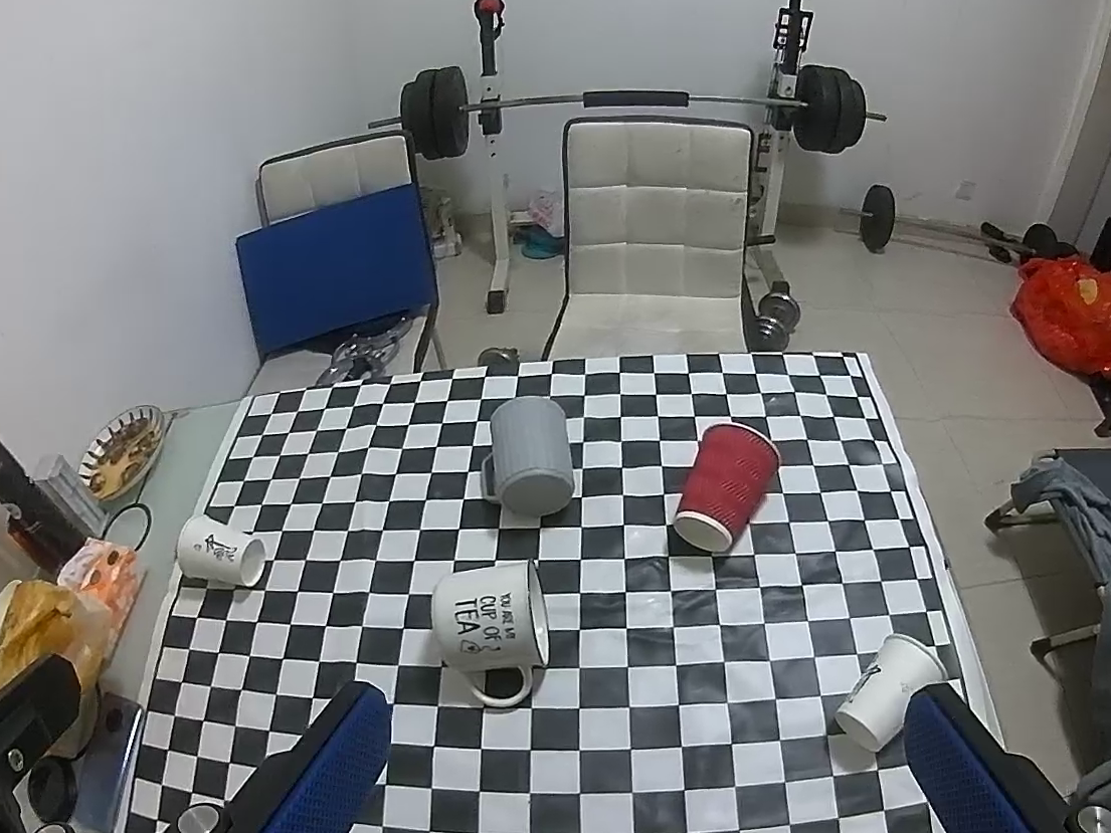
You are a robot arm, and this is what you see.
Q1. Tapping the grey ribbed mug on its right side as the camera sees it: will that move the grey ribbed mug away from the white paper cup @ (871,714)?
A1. Yes

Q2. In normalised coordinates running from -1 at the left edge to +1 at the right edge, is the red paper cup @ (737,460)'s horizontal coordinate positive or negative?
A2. Positive

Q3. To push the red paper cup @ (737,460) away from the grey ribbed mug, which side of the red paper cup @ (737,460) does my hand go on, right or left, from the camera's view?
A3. Left

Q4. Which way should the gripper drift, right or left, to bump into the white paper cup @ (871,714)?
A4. Right

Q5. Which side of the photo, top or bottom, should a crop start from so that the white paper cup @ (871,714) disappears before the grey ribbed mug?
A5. Bottom

